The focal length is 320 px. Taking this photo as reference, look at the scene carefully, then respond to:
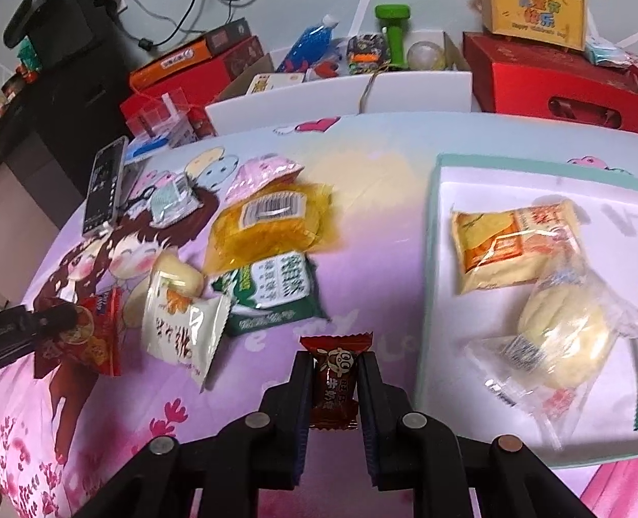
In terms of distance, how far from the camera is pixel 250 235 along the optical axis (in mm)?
227

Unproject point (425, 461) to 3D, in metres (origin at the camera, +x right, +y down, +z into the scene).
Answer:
(0.024, 0.046, 0.058)

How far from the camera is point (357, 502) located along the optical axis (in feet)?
0.421

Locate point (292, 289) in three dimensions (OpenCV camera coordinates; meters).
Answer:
(-0.017, 0.020, 0.199)

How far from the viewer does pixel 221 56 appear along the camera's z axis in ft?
1.678

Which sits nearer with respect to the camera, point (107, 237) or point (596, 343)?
point (596, 343)

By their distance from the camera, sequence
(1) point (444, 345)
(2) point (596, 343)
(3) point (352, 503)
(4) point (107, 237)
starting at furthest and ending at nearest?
(4) point (107, 237), (1) point (444, 345), (3) point (352, 503), (2) point (596, 343)

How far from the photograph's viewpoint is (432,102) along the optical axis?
0.371m

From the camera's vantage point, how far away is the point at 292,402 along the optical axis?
84mm

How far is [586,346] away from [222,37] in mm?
730

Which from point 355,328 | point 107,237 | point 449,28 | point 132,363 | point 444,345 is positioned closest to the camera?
point 444,345

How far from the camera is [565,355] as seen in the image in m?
0.109

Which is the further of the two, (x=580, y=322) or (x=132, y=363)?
(x=132, y=363)

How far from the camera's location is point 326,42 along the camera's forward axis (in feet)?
1.769

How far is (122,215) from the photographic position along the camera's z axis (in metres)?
0.381

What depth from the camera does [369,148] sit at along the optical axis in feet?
1.044

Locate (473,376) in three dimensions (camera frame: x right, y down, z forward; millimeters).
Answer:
(87, 66, 154)

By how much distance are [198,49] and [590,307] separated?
0.684 metres

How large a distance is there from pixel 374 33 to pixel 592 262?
63.9 cm

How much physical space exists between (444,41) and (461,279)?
61.1cm

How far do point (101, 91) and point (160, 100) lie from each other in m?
0.195

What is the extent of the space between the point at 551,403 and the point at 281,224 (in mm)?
210

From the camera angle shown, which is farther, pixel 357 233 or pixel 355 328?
pixel 357 233
